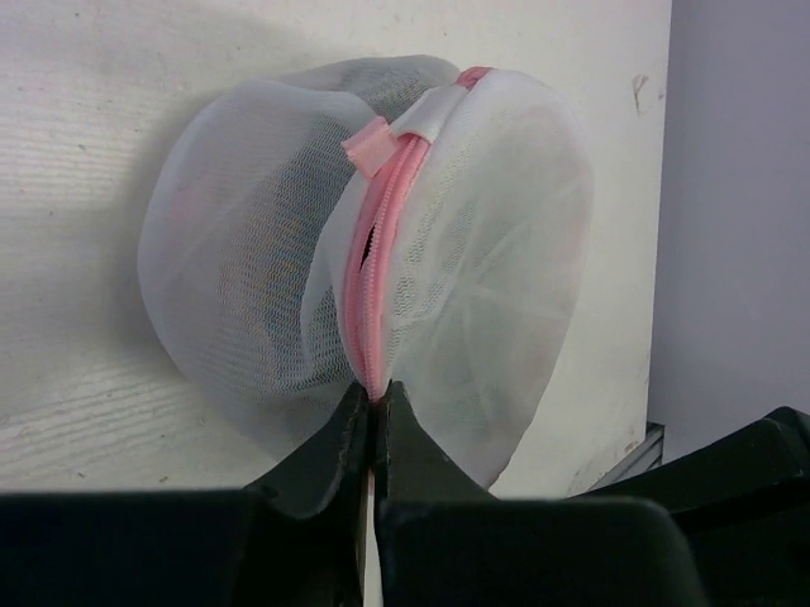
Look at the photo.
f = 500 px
(1) Which border of the image, left or right, is nearer to the laundry bag at [255, 253]?
Solution: left
(2) If only the left half of the picture were kept, would the part of the laundry bag at [255, 253] be cropped out?
Solution: no
